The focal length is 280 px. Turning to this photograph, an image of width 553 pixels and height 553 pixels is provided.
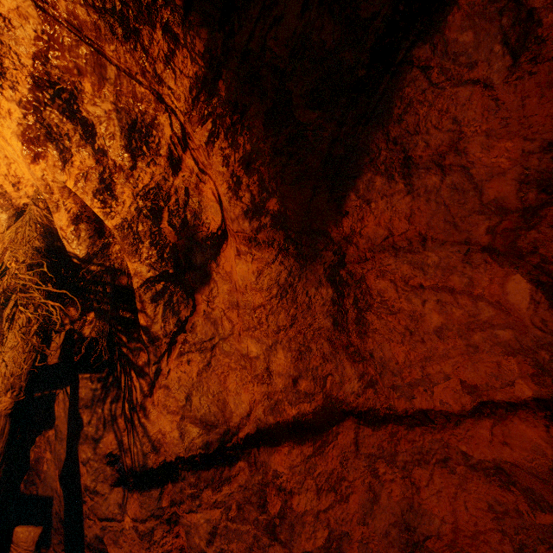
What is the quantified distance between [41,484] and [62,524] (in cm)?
50

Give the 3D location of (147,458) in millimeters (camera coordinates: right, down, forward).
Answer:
(-891, 1254, 1906)

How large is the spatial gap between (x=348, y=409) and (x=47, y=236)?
8.07 feet

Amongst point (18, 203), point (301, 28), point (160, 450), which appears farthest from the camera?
point (18, 203)

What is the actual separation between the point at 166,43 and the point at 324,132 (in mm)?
903

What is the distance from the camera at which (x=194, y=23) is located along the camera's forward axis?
4.04 ft

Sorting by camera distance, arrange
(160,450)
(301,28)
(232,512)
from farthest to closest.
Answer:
1. (160,450)
2. (232,512)
3. (301,28)

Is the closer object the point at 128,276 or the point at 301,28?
the point at 301,28

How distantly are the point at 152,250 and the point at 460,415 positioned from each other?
6.51 ft

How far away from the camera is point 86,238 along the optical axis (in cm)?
197

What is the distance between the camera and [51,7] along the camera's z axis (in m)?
1.30

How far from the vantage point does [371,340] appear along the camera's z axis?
1.60 m

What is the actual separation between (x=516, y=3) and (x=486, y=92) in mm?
379

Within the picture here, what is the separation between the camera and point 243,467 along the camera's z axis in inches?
66.9

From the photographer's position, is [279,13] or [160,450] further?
[160,450]

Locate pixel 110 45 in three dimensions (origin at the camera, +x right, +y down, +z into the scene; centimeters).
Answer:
(-80, -112, 133)

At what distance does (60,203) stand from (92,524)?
2404 millimetres

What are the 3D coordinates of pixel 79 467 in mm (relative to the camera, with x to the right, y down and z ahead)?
(-1616, 1560, 2264)

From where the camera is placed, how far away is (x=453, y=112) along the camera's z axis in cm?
156

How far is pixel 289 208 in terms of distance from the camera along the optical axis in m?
1.65

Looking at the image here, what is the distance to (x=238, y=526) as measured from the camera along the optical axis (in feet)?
5.37

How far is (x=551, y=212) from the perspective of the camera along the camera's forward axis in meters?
1.28

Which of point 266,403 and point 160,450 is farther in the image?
point 160,450
